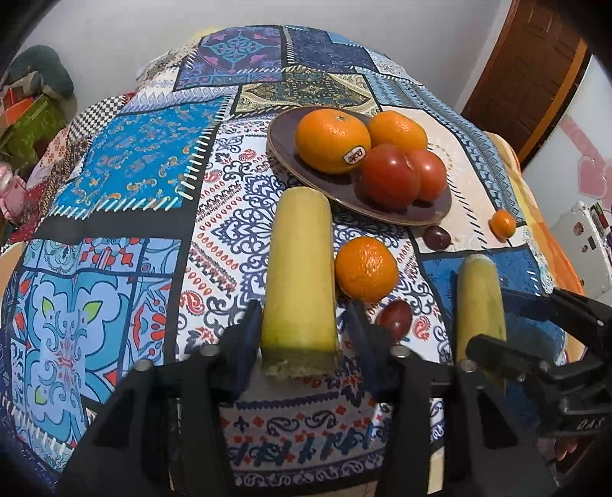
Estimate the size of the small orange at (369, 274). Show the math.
Actual size ≈ 3.5 cm
Edges: (345, 243), (385, 295)
Size in the image = √((385 − 345)² + (295 − 243)²) = 66 px
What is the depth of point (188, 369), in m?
0.06
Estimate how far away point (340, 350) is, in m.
0.12
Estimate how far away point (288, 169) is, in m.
0.16
